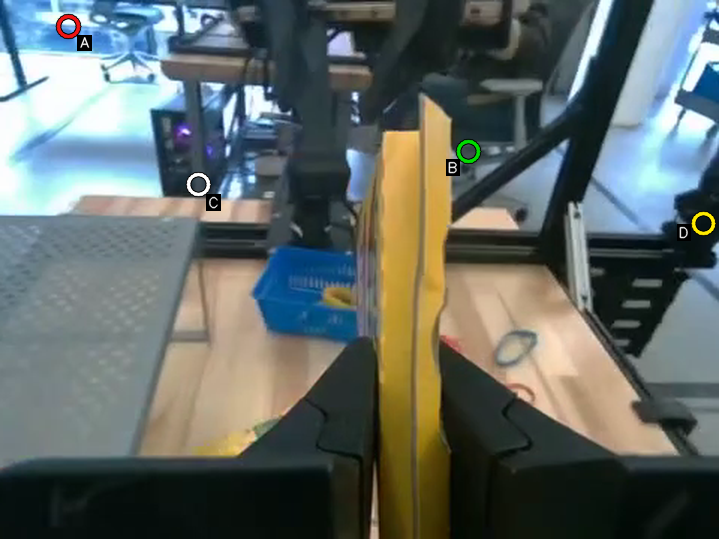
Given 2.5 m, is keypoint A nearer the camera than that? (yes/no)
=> no
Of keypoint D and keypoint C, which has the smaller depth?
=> keypoint D
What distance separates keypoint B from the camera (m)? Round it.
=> 2.2
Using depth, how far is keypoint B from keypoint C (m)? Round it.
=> 1.2
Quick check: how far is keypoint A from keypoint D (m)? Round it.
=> 4.5
